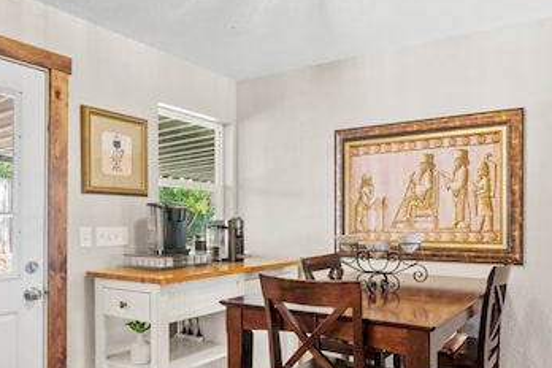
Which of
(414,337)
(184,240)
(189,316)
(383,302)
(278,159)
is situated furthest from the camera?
(278,159)

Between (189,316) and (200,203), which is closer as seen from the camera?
(189,316)

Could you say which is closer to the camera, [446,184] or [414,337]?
[414,337]

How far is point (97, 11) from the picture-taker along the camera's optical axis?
8.80ft

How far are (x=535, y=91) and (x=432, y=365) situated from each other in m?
1.81

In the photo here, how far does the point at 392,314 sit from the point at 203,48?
7.34 feet

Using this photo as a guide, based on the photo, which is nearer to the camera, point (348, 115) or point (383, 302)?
point (383, 302)

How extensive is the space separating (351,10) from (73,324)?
7.48 feet

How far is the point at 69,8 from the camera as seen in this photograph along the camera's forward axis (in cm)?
266

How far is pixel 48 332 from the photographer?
2.43 m

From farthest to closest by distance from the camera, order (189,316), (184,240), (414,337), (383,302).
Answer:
(184,240)
(189,316)
(383,302)
(414,337)

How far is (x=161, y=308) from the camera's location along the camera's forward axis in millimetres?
2274

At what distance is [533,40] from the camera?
2.55 m

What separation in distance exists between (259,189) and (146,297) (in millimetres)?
1468

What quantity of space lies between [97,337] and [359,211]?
177cm

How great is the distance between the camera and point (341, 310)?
148cm

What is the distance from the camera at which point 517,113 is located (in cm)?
253

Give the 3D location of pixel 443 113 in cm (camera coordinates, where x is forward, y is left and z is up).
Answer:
(280, -103, 42)

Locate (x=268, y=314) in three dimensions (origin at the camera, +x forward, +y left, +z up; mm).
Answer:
(1685, 24, -496)

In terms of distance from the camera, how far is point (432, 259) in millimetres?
2729

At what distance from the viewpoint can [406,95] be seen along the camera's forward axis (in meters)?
2.96

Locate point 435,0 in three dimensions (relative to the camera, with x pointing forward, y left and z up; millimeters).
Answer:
(2418, -824, 923)

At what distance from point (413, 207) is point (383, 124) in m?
0.58
